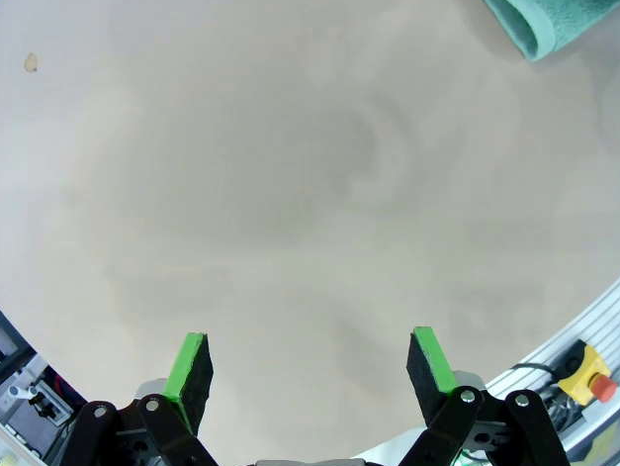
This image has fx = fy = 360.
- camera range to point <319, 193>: 24.4 centimeters
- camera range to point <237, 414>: 31.9 centimeters
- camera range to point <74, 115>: 22.7 centimeters
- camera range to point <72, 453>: 6.7 centimeters
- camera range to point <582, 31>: 17.4 centimeters
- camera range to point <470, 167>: 23.4 centimeters
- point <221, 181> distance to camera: 24.4 centimeters
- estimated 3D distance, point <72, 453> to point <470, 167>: 26.5 centimeters
